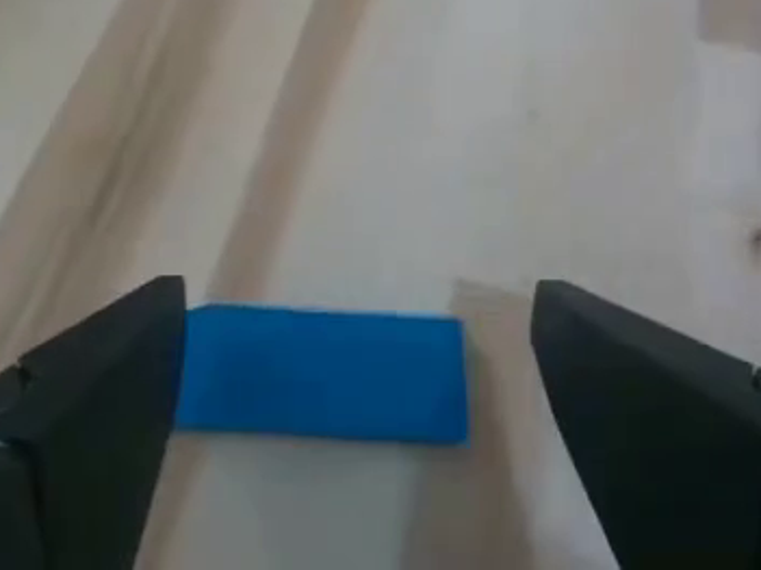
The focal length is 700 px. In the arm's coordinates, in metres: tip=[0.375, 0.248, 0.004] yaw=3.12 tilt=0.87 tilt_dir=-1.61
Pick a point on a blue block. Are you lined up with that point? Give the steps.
Blue block: pixel (352, 376)
Going straight down, the gripper lands at: (356, 329)
Gap right in the image ≈ -0.001 m
Gap up in the image ≈ -0.008 m
Image right, in the arm's axes = (cos(yaw), sin(yaw)) = (cos(3.12), sin(3.12)) = (-1.000, 0.022)
Image up, in the arm's axes = (-sin(yaw), cos(yaw)) = (-0.022, -1.000)
Move = gap right · image right + gap up · image up = -0.001 · (-1.000, 0.022) + (-0.008) · (-0.022, -1.000) = (0.001, 0.008) m
New position = tip + move = (0.375, 0.248) + (0.001, 0.008) = (0.376, 0.256) m
Length of the move = √(0.001² + 0.008²) = 0.008 m
Lined up (within 0.02 m)? 0.008 < 0.02, so yes
